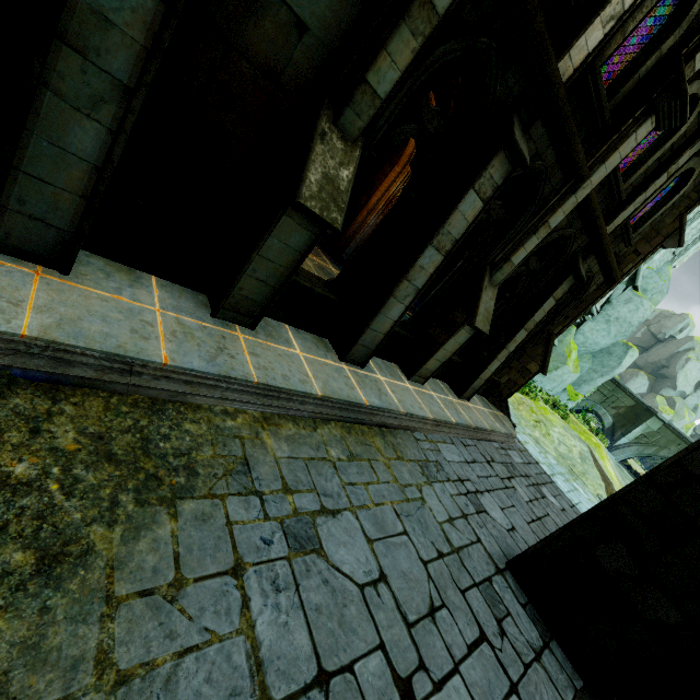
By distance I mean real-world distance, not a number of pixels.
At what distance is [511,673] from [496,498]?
3.68 meters

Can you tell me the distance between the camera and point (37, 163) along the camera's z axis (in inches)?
121

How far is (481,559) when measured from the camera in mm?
5379

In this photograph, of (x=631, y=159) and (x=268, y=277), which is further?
(x=631, y=159)

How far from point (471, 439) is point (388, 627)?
648 cm

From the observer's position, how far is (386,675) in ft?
10.0

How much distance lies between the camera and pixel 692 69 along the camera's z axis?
6.42m

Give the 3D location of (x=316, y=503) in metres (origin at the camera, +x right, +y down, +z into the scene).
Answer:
(-0.38, 1.76, 4.00)

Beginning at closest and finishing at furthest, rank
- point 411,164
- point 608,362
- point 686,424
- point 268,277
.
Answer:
point 268,277, point 411,164, point 608,362, point 686,424

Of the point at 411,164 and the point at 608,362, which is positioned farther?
the point at 608,362

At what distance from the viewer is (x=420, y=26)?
156 inches

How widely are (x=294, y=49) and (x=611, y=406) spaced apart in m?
35.2

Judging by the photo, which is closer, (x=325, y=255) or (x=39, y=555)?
(x=39, y=555)

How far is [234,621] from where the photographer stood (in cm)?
261

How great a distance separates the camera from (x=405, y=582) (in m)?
4.00

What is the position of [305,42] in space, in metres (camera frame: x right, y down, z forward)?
(-0.49, -3.38, 3.84)

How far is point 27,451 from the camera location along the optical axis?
255 centimetres

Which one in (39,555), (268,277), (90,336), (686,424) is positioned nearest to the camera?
(39,555)

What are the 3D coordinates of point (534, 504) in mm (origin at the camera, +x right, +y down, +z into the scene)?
(4570, 3838, 8680)

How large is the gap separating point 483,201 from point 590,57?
2.49m

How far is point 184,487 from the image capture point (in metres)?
3.12

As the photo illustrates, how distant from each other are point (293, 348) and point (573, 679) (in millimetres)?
6016

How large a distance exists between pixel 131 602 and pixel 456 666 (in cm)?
327
